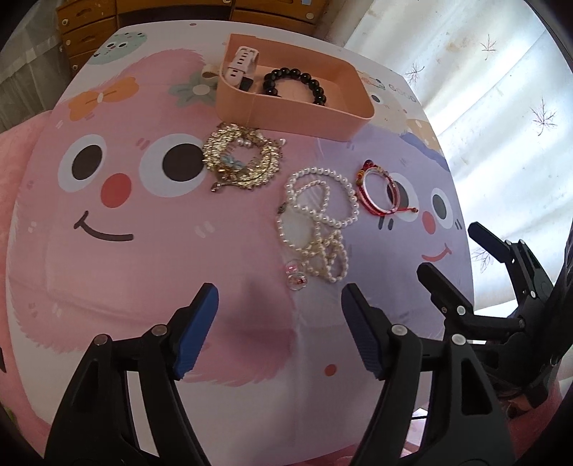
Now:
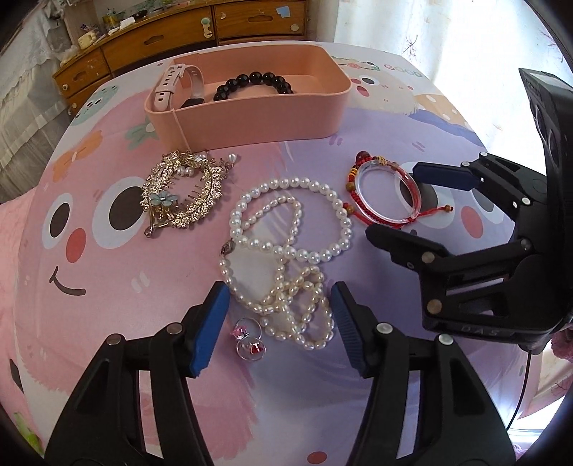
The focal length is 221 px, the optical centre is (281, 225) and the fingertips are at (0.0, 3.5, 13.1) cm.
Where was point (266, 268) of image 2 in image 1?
[307, 227]
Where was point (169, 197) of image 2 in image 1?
[236, 162]
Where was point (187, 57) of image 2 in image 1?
[244, 37]
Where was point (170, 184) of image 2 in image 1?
[228, 149]
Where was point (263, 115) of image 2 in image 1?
[314, 118]
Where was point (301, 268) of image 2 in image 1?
[328, 229]
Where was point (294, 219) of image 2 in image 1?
[325, 197]
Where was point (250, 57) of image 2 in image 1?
[294, 54]
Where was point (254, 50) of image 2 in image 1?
[299, 50]
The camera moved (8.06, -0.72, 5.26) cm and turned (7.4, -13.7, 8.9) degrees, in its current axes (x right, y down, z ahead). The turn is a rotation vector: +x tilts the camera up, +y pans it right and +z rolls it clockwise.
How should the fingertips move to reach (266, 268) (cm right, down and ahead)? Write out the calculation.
Match in image 1: (307, 227)
Lens distortion: small
Without the rotation = (307, 227) rotated by (-7.4, 13.7, -8.9) degrees = (366, 248)
Parallax in x = 366 - 266 = 100 px
Pixels from centre = 366 - 281 = 85 px
Depth = (focal length * move right - pixels from centre * move ahead) / parallax = (221 * 8.06 - 85 * 5.26) / 100 = (1781.26 - 447.1) / 100 = 1334.16 / 100 = 13.3 cm
Right of the camera = (x - centre x) * depth / focal length = (266 - 281) * 13.3 / 221 = -0.9 cm
Down from the camera = (y - centre y) * depth / focal length = (268 - 225) * 13.3 / 221 = 2.6 cm
Offset = (right, down, depth) - fingertips = (-0.9, 2.6, 13.3) - (0.0, 3.5, 13.1) = (-0.9, -0.9, 0.2) cm
Between the fingers? yes
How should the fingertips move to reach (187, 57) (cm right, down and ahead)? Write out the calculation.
Match in image 1: (244, 37)
Lens distortion: too large to triangulate
Depth ≈ 18.3 cm
Right of the camera ≈ -10.9 cm
Down from the camera ≈ -19.4 cm
Offset = (right, down, depth) - fingertips = (-10.9, -19.4, 18.3) - (0.0, 3.5, 13.1) = (-10.9, -22.9, 5.2) cm
Between the fingers? no
